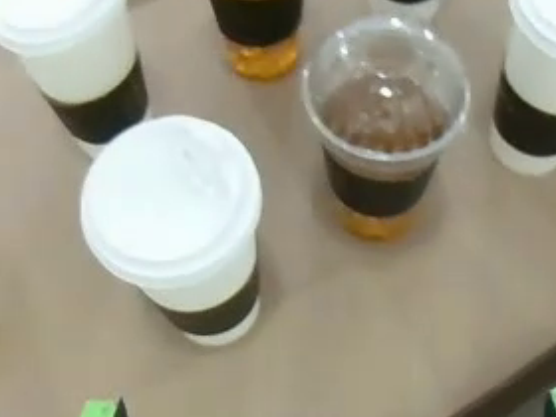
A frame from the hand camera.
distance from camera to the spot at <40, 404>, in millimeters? 463 mm
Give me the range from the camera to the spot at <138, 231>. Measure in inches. 13.0 in
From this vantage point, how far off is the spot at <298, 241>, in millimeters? 506 mm
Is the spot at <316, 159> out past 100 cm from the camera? no
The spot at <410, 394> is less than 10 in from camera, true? no
